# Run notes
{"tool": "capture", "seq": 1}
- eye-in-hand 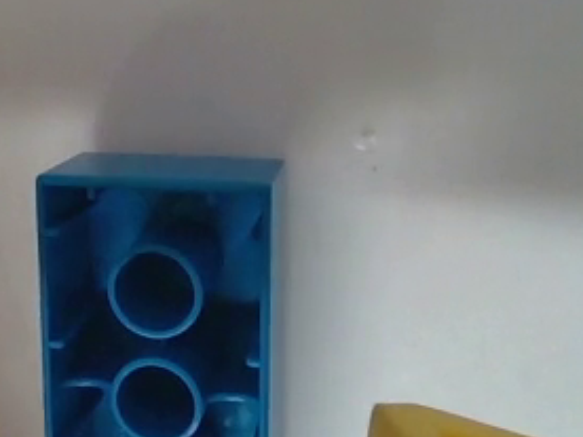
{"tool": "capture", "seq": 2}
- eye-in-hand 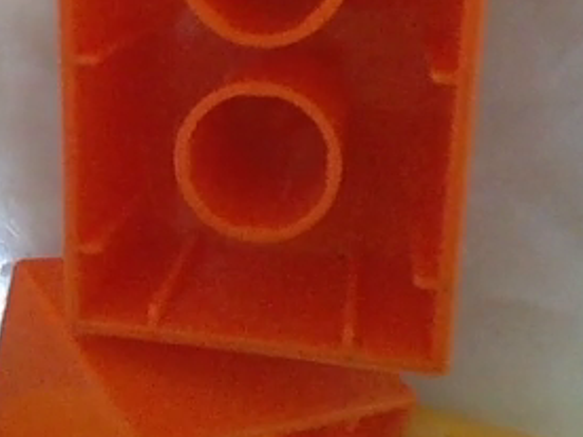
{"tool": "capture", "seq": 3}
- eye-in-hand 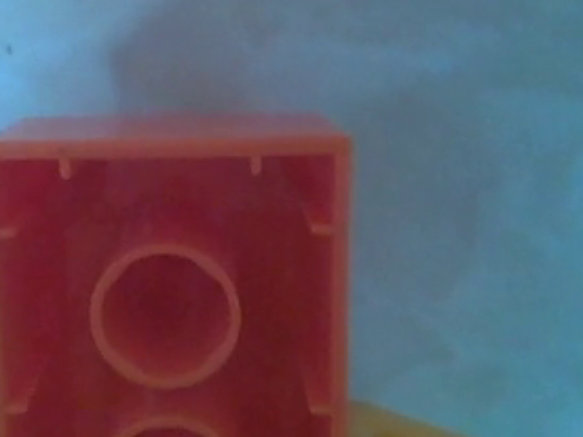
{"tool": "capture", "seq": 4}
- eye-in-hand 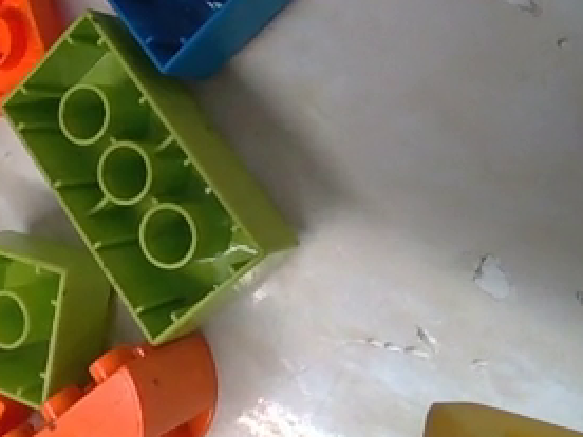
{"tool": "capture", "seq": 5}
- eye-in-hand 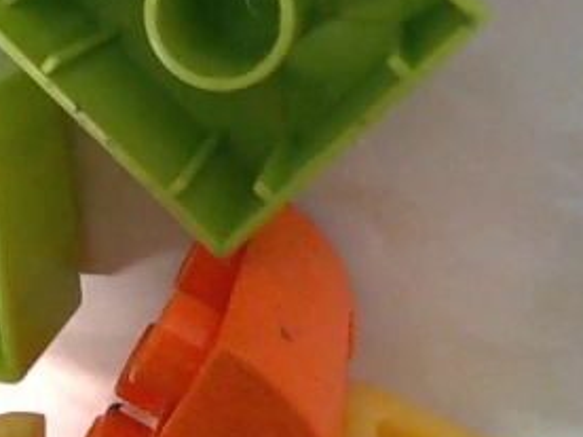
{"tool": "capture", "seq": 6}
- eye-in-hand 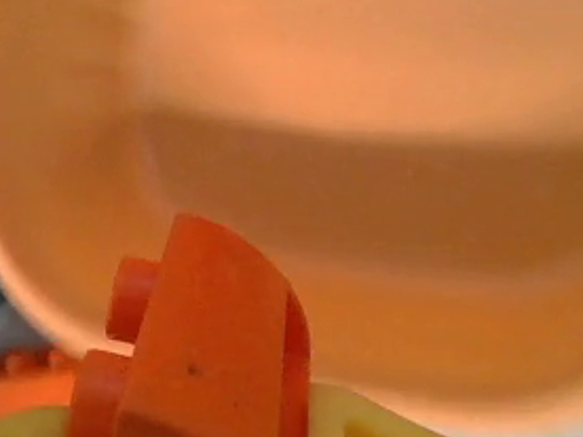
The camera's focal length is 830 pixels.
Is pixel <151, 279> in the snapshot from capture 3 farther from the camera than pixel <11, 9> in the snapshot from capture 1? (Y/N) N
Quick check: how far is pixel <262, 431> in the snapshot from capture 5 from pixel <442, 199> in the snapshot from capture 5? about 3.8 centimetres
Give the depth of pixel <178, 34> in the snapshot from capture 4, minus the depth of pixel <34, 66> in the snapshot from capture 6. -4.3 centimetres
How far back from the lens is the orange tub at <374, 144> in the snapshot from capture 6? about 22.1 centimetres
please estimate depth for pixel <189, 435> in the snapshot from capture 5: about 7.0 centimetres
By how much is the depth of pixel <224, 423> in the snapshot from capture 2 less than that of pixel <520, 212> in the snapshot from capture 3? 3.0 centimetres
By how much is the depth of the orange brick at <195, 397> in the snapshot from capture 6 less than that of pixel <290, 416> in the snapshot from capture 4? 11.1 centimetres
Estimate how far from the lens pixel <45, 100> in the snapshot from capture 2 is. about 8.8 centimetres
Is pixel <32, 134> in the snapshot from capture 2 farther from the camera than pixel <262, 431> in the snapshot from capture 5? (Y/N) Y
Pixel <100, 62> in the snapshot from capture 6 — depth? about 22.8 centimetres
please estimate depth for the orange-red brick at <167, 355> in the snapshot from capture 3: about 7.9 centimetres
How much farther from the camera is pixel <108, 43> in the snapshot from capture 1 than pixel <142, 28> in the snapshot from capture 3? 3.0 centimetres
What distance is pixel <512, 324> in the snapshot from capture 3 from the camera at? about 10.5 centimetres
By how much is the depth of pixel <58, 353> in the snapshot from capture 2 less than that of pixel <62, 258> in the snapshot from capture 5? 2.0 centimetres
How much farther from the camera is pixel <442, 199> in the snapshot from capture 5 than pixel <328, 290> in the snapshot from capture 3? 2.2 centimetres
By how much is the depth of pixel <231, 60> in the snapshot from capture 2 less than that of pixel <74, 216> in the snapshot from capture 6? 13.7 centimetres
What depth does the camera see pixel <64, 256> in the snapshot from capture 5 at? about 9.7 centimetres
